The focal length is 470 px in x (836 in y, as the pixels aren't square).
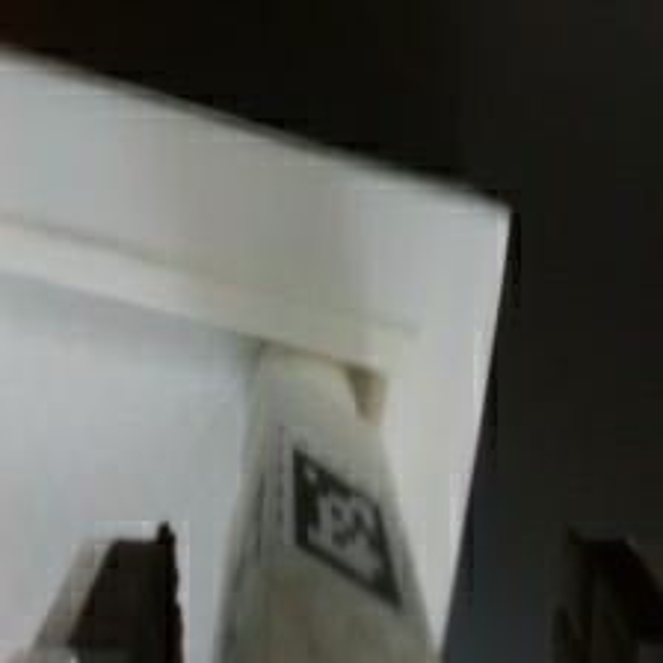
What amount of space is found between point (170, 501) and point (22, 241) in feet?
0.207

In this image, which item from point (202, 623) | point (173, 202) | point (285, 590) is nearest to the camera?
point (285, 590)

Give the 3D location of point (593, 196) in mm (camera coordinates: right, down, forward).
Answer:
(83, -24, 152)

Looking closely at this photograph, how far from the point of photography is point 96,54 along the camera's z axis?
0.129 meters

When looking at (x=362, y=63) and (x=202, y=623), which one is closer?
(x=362, y=63)

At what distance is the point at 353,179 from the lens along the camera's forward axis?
115 mm

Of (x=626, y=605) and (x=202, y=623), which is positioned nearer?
(x=626, y=605)

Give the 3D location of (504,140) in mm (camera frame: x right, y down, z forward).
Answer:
(52, -32, 146)

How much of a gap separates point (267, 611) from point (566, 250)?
0.418 ft

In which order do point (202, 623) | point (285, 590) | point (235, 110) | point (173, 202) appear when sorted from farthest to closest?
1. point (202, 623)
2. point (235, 110)
3. point (173, 202)
4. point (285, 590)

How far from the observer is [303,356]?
12.5 centimetres

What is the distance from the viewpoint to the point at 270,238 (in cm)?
11.5

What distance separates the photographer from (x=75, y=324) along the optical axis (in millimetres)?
138

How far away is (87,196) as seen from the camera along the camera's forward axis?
0.109 meters

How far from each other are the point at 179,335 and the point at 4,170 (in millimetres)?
50

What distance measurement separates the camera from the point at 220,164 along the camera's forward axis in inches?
4.39

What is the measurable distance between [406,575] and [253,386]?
0.071 m

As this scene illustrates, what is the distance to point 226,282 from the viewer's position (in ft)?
0.381

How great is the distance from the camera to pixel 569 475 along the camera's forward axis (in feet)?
0.551

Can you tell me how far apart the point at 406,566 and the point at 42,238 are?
9.2 cm

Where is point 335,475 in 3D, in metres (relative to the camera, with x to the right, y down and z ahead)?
(0.000, 0.017, 0.097)

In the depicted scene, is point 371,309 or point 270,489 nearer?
point 270,489
